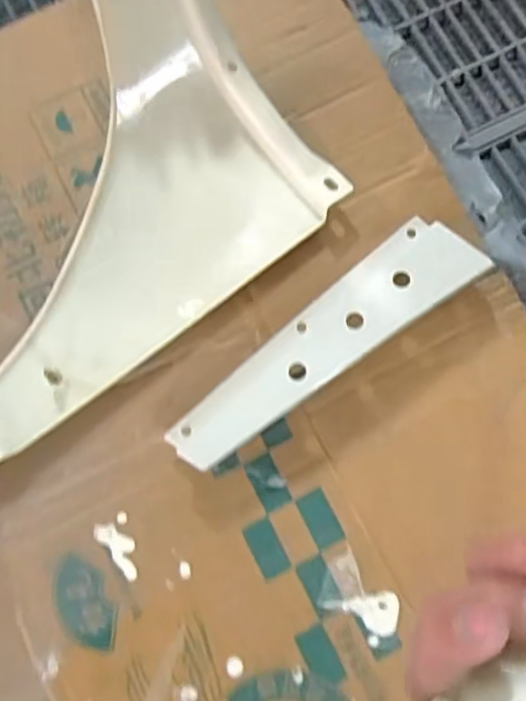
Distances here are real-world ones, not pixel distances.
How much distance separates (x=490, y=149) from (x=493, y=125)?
49mm

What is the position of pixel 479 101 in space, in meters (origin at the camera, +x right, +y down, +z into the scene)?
(0.395, -0.454, 1.145)

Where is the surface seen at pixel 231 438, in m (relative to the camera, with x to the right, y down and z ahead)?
(-0.020, 0.057, 0.431)

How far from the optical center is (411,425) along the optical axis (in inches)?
18.40

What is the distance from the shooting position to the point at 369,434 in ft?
1.539

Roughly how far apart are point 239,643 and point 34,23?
48.9 cm

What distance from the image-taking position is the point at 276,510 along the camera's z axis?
464mm

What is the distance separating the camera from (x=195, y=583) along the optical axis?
0.454 metres

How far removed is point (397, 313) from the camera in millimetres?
430

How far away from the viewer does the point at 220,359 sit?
0.479 m

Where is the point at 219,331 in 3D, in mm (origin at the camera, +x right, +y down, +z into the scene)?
(-32, -15, 479)

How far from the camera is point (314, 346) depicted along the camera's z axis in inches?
17.29

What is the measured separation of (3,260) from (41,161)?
80 mm

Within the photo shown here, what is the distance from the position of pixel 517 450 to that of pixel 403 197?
0.201 m

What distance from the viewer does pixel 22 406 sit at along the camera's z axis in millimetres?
452

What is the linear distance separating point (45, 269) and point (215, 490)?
0.204 metres

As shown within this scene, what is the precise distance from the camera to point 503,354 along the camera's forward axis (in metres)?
0.465

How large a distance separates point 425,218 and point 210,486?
0.250 m

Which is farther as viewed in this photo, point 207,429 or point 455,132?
point 455,132
